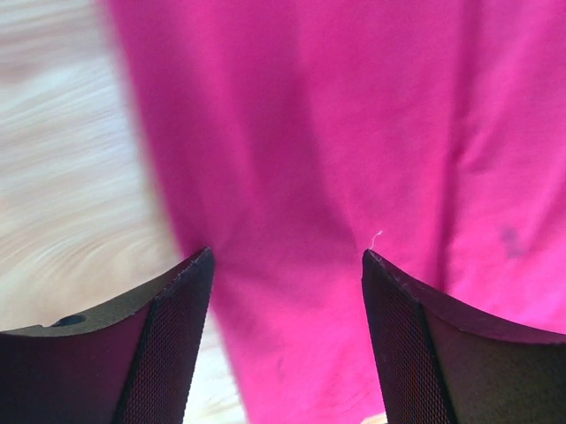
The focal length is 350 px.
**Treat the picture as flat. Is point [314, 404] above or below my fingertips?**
below

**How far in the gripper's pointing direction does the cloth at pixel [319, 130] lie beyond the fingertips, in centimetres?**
3.5 cm

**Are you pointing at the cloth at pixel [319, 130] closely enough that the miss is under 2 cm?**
no

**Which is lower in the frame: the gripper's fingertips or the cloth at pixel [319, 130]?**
the gripper's fingertips

